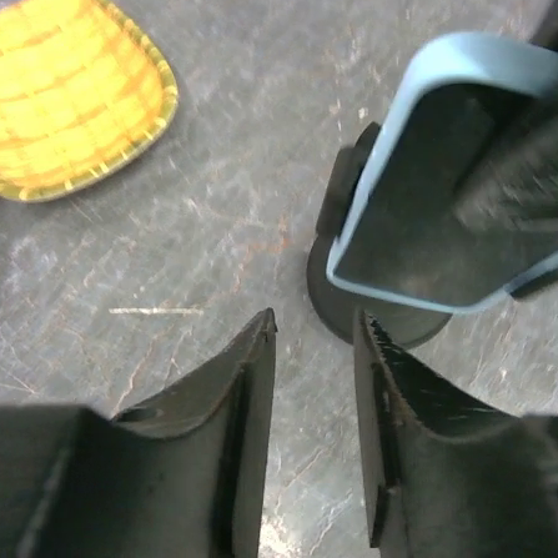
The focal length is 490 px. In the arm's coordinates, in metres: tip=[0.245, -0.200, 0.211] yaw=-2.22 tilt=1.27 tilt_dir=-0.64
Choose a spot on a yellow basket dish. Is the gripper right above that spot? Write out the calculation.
Yellow basket dish: at (59, 90)
Where the gripper would land: (332, 397)
Error right in the image ≈ -0.232 m
Error up in the image ≈ 0.256 m
Image right, in the arm's axes = (cos(yaw), sin(yaw)) = (cos(-2.22), sin(-2.22)) = (-0.605, -0.797)
Image up, in the arm's axes = (-sin(yaw), cos(yaw)) = (0.797, -0.605)
Move = error right × image right + error up × image up = -0.232 × (-0.605, -0.797) + 0.256 × (0.797, -0.605) = (0.344, 0.030) m
New position = tip + move = (0.245, -0.200) + (0.344, 0.030) = (0.589, -0.170) m
Distance to move = √(0.344² + 0.030²) = 0.345 m
Lined up (within 0.02 m)? 0.345 ≥ 0.02, so no
